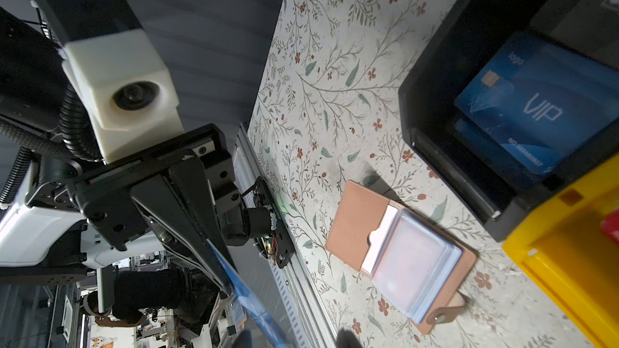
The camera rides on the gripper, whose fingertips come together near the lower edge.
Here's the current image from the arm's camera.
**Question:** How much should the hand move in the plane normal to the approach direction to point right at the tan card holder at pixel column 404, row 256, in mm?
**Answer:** 121 right and 85 down

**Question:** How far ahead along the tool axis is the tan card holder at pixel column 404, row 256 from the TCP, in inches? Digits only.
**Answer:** 6.2

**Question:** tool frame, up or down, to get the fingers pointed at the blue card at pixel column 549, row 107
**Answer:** up

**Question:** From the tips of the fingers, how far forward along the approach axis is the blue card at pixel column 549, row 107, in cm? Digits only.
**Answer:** 11.4

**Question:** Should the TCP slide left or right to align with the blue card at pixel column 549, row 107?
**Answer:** right

